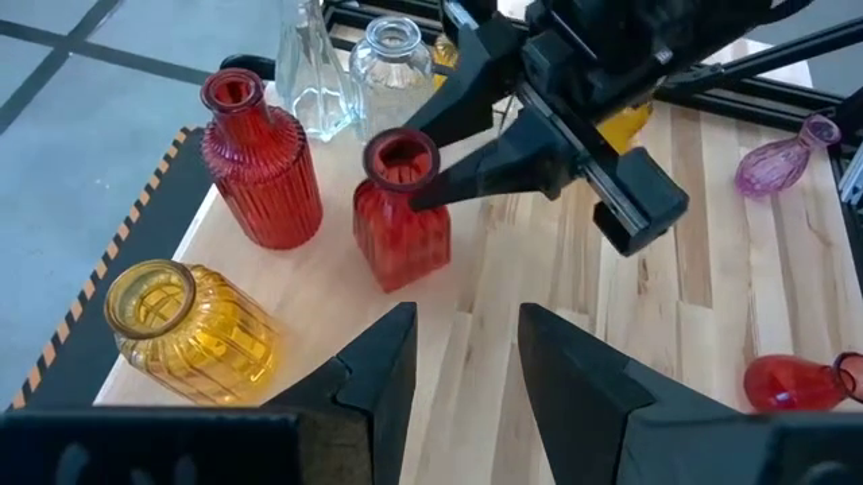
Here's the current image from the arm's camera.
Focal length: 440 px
end effector advance needed to reach the yellow vase located at column 196, row 336: 7.4 cm
Own-frame vertical TCP shift toward the yellow vase located at column 196, row 336: Down
wrist-cam end effector alignment to the ribbed red tumbler-shaped vase located at column 256, row 146: Left by 10.5 cm / up by 2.7 cm
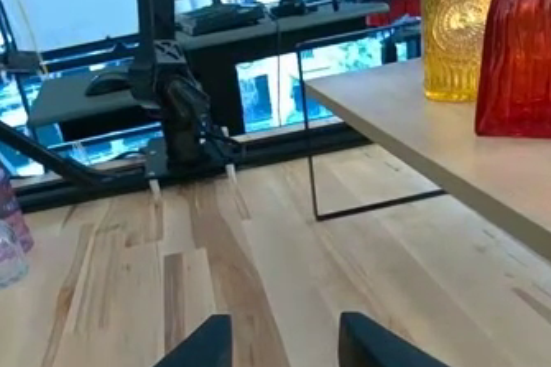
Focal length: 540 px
end effector advance needed to reach the red vase located at column 540, row 101: 17.2 cm
Own-frame vertical TCP shift toward the red vase located at column 540, row 101: Up
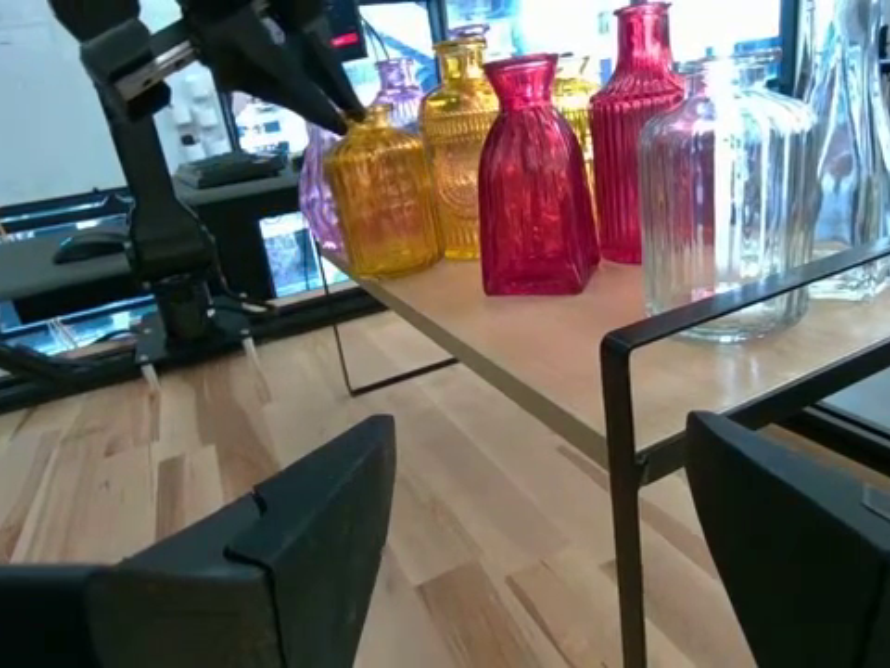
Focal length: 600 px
end effector advance needed to reach the yellow vase located at column 377, row 175: 25.9 cm
Own-frame vertical TCP shift toward the yellow vase located at column 377, row 175: Up
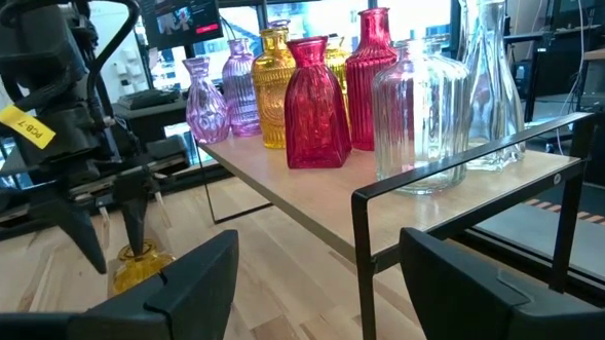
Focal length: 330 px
end effector advance needed to reach the red vase located at column 317, row 139: 19.5 cm
Own-frame vertical TCP shift toward the yellow vase located at column 274, row 65: Up
